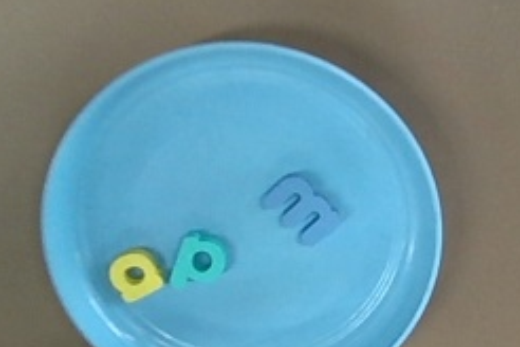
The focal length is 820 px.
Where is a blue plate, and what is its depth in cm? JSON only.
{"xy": [189, 140], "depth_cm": 40.6}
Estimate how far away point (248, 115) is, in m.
0.401
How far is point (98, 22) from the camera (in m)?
0.388
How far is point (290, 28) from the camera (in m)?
0.390
